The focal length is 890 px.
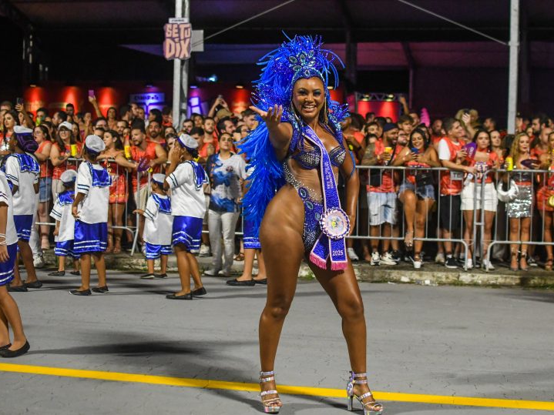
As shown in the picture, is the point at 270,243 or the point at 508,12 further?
the point at 508,12

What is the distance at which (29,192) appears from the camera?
33.1 ft

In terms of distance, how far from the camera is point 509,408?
17.3 feet

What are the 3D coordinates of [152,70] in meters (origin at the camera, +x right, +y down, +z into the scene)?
(-4.30, -4.72, 30.81)

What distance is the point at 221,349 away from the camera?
22.5ft

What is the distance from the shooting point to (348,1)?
22.3 m

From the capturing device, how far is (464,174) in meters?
11.3

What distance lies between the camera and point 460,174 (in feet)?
37.2

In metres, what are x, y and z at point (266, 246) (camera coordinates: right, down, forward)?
(-0.06, 0.23, 5.18)

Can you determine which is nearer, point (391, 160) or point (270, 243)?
point (270, 243)

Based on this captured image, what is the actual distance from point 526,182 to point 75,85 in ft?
49.6

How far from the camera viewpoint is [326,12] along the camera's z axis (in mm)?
22923

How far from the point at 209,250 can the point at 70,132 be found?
2.62 m

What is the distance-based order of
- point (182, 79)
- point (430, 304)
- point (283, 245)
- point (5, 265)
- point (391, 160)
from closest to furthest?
point (283, 245), point (5, 265), point (430, 304), point (391, 160), point (182, 79)

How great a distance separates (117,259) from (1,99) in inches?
619

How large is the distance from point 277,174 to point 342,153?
0.41 metres

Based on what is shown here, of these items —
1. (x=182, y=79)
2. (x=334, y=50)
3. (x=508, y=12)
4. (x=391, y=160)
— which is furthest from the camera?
(x=334, y=50)

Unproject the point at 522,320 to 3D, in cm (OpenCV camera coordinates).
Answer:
(232, 107, 840)

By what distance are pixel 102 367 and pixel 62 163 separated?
6740 millimetres

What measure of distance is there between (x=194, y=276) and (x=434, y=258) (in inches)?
152

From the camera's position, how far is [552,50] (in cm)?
2725

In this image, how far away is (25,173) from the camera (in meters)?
10.1

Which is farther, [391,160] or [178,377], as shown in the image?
[391,160]
